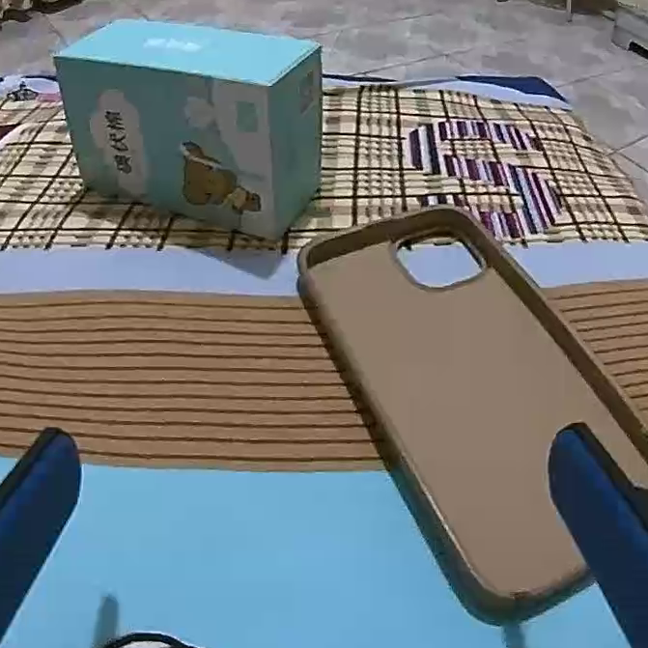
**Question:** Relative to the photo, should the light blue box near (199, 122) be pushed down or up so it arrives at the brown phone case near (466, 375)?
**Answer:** down

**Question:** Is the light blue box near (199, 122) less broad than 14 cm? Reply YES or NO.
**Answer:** YES

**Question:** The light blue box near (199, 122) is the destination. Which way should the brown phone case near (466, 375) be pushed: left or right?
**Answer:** left

